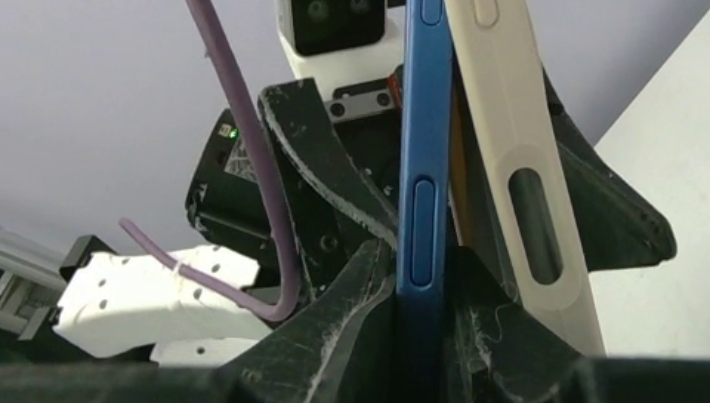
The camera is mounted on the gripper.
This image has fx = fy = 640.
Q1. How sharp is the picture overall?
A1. Somewhat soft and grainy

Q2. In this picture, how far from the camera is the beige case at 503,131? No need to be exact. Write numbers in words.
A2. Ten centimetres

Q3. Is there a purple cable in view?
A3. Yes, a purple cable bends down the left side of the view.

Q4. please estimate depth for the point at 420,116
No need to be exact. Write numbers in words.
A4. Ten centimetres

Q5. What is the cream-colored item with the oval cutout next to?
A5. It is next to a slim blue object held by the black gripper fingers.

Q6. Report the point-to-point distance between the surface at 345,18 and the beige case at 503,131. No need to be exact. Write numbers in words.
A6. Eighteen centimetres

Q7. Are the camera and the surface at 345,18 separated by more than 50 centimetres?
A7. No

